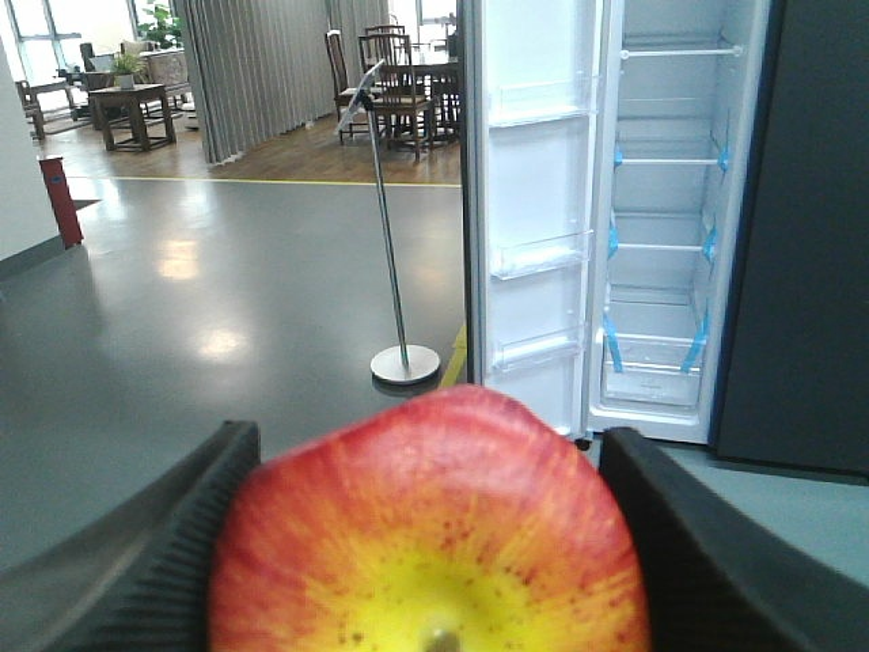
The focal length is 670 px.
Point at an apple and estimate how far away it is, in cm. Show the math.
Location: (441, 526)
Endpoints: (227, 518), (622, 518)
Size in pixels = 622 - 227 = 395 px
Real size ≈ 5.4 cm
Depth = focal length * real size / size in pixels = 670 * 5.4 / 395 = 9.2 cm
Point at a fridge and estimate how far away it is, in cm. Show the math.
Location: (611, 112)
Endpoints: (466, 221), (739, 221)
Size in pixels = 739 - 466 = 273 px
Real size ≈ 73.3 cm
Depth = focal length * real size / size in pixels = 670 * 73.3 / 273 = 179.9 cm
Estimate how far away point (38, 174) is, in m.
3.829
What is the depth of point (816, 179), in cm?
160.1
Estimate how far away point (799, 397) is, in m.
1.837
